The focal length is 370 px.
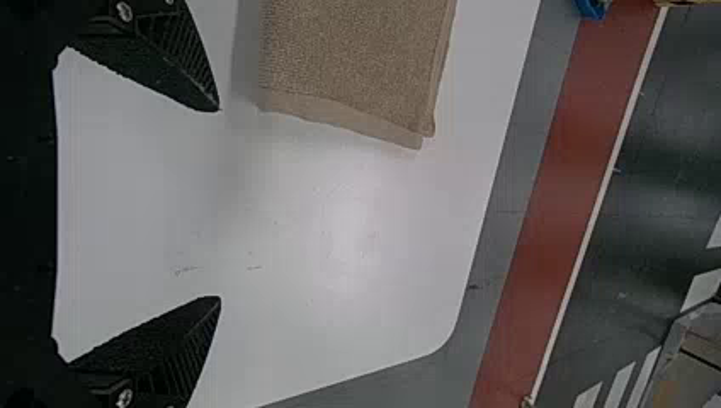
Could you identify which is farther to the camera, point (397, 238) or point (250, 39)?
point (397, 238)

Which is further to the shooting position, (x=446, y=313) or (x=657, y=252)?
(x=657, y=252)

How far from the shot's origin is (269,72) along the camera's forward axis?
0.820 feet

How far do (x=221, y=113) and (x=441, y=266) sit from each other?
0.285 m

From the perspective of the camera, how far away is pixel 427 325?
1.440 ft

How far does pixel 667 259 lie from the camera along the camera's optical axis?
3.890 m

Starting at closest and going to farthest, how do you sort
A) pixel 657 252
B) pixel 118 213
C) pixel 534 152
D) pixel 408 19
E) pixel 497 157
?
pixel 118 213 → pixel 408 19 → pixel 497 157 → pixel 534 152 → pixel 657 252

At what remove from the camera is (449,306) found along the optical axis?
1.480ft

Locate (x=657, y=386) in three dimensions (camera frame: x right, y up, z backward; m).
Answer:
(3.990, -2.529, -5.019)

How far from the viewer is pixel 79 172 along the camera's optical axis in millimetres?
208

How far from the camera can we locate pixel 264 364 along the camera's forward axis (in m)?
0.321

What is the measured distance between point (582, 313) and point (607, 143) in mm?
1388

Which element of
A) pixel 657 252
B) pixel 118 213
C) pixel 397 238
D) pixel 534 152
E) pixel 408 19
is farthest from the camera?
pixel 657 252

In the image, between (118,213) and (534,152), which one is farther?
(534,152)

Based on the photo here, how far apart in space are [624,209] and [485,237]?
5.602ft

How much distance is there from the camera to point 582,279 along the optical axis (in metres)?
2.727

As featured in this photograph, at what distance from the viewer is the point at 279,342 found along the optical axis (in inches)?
12.74

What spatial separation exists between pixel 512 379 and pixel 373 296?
8.586 ft

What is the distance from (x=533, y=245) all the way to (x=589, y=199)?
2.037 ft

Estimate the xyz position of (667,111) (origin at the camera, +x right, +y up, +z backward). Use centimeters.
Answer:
(229.2, 69.3, -278.0)

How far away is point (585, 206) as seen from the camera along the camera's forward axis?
2.424 metres

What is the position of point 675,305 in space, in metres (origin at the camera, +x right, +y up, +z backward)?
(4.012, -1.332, -4.737)

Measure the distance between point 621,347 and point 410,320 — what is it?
4435mm
